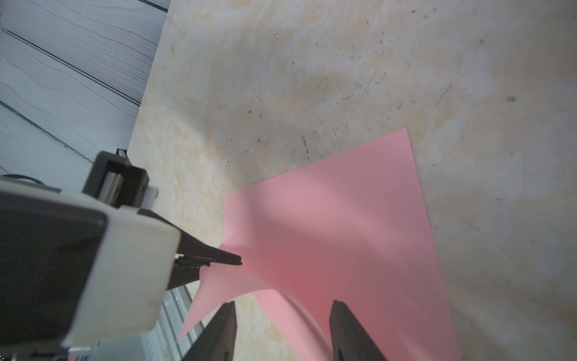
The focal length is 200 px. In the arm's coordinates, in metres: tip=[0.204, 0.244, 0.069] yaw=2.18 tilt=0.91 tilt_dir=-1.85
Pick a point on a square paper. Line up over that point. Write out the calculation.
Square paper: pixel (343, 219)
Where the gripper would land: (338, 284)
Gap right in the image ≈ 0.006 m
Gap up in the image ≈ 0.041 m
Image right, in the arm's axes = (cos(yaw), sin(yaw)) = (cos(2.18), sin(2.18)) = (-0.572, 0.820)
Image up, in the arm's axes = (-sin(yaw), cos(yaw)) = (-0.820, -0.572)
Move = gap right * image right + gap up * image up = 0.006 * (-0.572, 0.820) + 0.041 * (-0.820, -0.572) = (-0.037, -0.019) m
Target = tip + move = (0.204, 0.244) + (-0.037, -0.019) = (0.167, 0.225) m
Length of the move = sqrt((-0.037)^2 + (-0.019)^2) = 0.042 m
Lined up already (within 0.02 m)? 0.042 >= 0.02, so no
